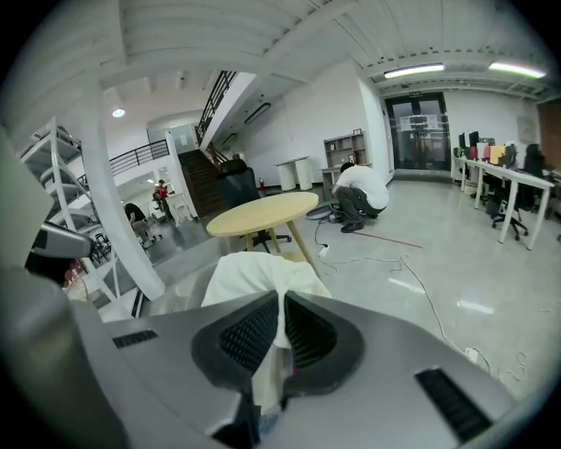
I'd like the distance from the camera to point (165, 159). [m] 5.08 m.
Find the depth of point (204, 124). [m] 4.66 m.
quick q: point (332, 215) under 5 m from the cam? Yes.
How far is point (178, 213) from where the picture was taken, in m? 3.30 m.
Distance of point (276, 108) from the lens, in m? 3.14 m.
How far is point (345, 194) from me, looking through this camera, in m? 1.52 m.
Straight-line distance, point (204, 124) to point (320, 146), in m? 5.14 m.
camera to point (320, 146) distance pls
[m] 2.79 m.
